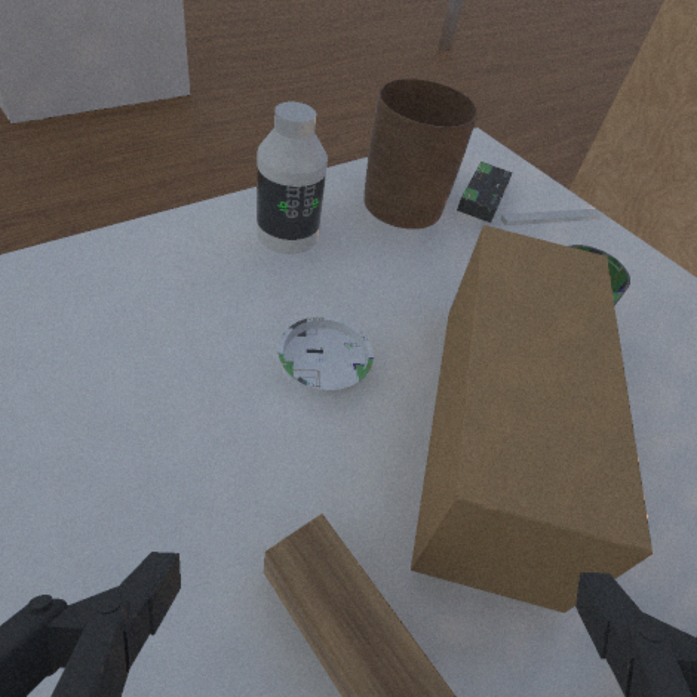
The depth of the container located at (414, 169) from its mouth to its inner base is 9.5 centimeters.
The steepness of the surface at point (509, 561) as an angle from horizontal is 90 deg.
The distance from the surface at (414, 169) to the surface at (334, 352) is 17.9 centimeters.
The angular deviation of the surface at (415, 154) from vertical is 1 deg.
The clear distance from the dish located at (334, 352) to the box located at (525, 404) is 4.9 centimeters.
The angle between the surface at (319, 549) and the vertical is 90 deg.
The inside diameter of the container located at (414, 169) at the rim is 8.3 centimeters.
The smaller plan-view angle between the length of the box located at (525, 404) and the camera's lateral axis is 77 deg.
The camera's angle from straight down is 41 deg.
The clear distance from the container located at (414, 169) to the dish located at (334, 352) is 14.4 centimeters.
